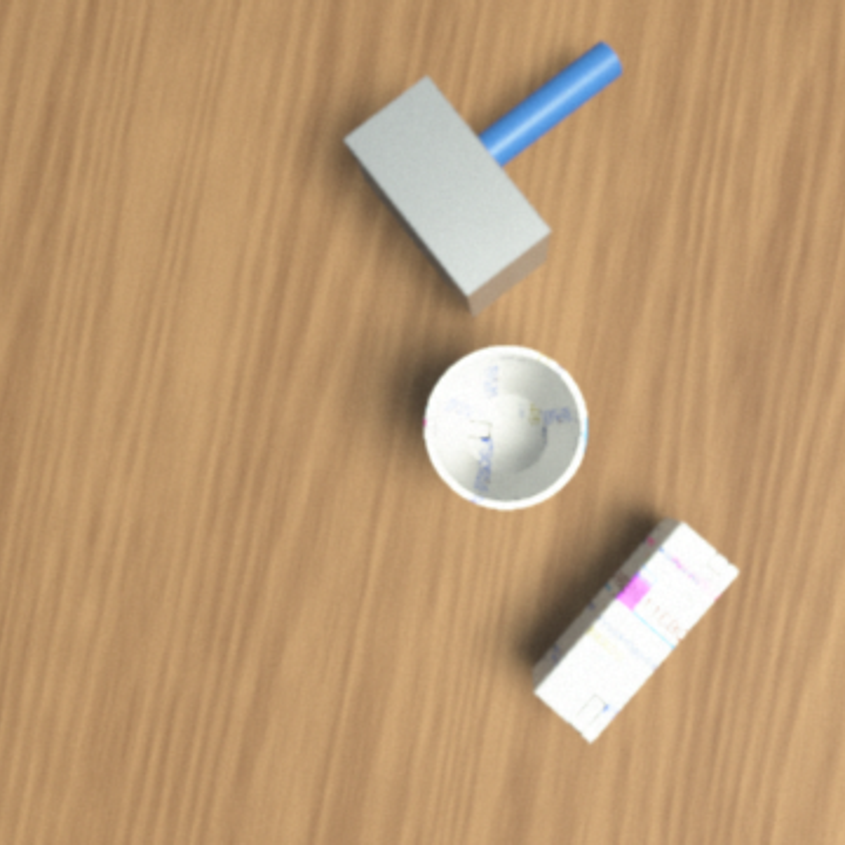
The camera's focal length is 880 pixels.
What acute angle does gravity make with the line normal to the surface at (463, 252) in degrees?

0

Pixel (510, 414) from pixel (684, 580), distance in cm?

8.4

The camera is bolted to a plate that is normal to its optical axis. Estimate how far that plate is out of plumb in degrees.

83

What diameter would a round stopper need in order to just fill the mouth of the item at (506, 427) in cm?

4.6

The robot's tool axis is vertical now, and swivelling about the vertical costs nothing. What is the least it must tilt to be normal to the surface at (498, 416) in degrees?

0

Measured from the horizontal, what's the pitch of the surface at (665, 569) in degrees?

1

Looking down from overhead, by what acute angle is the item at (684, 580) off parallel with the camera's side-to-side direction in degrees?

48

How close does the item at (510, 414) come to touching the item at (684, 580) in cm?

3.9

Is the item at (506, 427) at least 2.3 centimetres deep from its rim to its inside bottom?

Yes.

